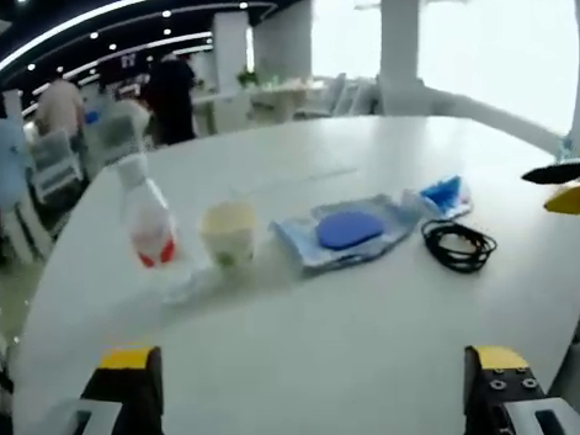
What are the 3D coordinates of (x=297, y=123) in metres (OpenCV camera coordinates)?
(0.027, -0.404, 1.080)

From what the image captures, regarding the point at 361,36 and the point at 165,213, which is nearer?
the point at 165,213

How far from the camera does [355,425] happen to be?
156 mm

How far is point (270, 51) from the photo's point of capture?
5.08 metres

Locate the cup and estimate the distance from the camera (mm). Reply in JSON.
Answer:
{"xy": [230, 233], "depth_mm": 263}

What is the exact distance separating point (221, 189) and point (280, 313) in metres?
0.35

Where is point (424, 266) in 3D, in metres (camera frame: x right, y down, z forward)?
(0.178, 0.063, 0.311)

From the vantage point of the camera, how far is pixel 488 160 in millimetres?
713

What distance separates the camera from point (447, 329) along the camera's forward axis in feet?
0.73

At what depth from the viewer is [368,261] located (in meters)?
0.33

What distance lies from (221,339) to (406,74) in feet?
10.30

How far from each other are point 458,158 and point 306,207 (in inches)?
23.85

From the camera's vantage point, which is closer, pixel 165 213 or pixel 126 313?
pixel 165 213

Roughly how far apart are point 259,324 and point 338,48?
4.20 m

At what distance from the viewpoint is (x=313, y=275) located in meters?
0.31

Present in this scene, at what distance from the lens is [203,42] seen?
4.96 metres

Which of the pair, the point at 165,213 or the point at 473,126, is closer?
the point at 165,213

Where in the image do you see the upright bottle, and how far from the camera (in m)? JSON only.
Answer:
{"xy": [147, 215], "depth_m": 0.223}

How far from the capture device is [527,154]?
2.978 ft
